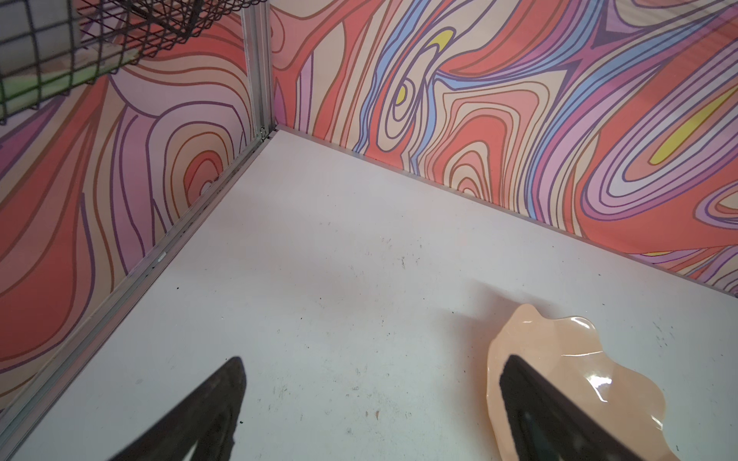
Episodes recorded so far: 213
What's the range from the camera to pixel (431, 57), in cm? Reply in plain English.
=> Pixel (431, 57) has a depth from the camera of 44.3 cm.
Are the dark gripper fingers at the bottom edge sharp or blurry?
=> Blurry
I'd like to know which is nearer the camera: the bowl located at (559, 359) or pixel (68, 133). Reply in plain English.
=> Looking at the bowl located at (559, 359) and pixel (68, 133), what sits nearer the lens is pixel (68, 133).
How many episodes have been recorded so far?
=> 213 episodes
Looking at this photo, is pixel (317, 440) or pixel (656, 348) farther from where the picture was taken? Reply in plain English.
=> Out of pixel (317, 440) and pixel (656, 348), the one further from the camera is pixel (656, 348).
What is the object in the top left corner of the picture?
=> A black wire mesh basket
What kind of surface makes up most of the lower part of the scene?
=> A white, slightly marked flat surface
